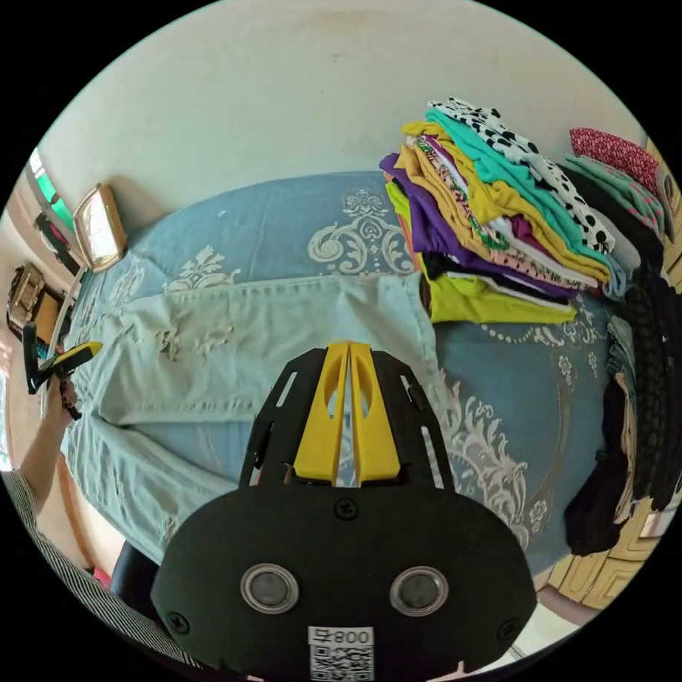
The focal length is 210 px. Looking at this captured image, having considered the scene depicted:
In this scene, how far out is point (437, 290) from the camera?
0.851 ft

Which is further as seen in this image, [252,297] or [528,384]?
[252,297]

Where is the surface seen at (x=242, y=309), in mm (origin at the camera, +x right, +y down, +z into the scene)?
(-177, -57, 346)

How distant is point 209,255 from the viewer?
41.5 cm

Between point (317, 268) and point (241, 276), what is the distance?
0.16m

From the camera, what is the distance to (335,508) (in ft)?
0.14

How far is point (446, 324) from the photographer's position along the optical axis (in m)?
0.30

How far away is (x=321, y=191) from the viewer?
0.46 meters

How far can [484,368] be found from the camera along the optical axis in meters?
0.27

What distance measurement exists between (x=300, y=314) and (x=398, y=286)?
16.6cm

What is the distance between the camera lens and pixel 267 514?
0.133 ft

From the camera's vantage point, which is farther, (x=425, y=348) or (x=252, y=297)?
(x=252, y=297)

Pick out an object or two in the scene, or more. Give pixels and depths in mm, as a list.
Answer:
- pants (234, 336): 324 mm

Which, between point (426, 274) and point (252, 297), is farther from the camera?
point (252, 297)

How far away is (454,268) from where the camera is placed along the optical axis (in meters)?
0.24

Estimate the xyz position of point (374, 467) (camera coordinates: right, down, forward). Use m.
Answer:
(0.011, 0.041, 0.058)

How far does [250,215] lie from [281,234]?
144mm

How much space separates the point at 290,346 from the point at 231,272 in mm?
229
